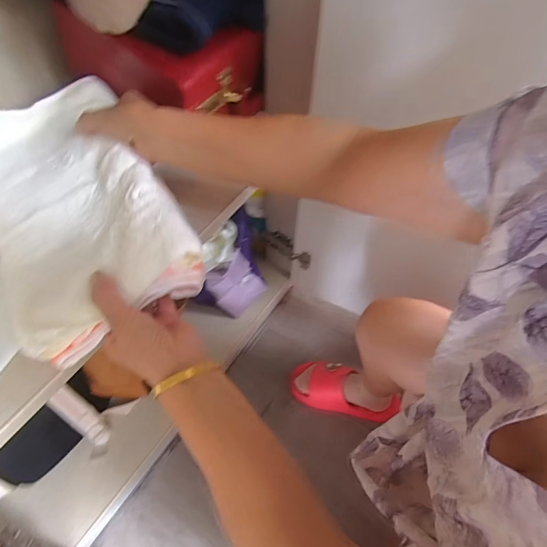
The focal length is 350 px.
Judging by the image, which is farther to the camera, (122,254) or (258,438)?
(122,254)

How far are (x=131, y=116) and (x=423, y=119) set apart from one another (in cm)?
39.6

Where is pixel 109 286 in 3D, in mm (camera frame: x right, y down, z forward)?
(-144, 13, 300)

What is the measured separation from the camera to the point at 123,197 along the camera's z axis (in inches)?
13.85

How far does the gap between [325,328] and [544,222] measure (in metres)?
0.73

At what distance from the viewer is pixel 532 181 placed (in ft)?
0.68

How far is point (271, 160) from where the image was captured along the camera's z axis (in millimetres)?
356

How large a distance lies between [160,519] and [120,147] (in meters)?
0.69

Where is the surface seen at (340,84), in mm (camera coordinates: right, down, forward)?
(91, -257, 504)

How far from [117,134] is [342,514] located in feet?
2.45

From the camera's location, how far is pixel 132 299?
302 millimetres

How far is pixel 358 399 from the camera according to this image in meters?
0.75

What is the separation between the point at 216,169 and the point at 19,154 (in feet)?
0.85

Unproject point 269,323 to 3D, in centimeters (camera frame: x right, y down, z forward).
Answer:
(-1.2, 13.2, 89.1)

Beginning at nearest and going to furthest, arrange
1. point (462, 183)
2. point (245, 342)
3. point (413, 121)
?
point (462, 183) → point (413, 121) → point (245, 342)

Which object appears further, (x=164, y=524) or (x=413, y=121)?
(x=164, y=524)

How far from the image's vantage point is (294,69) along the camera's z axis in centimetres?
52.1

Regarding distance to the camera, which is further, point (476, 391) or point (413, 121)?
point (413, 121)

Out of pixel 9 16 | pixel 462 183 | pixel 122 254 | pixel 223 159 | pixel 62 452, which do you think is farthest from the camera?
pixel 62 452

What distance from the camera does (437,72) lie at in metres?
0.47

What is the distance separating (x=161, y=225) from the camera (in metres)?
0.31

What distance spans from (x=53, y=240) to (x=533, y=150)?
1.309 feet

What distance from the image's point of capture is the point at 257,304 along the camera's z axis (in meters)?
0.86
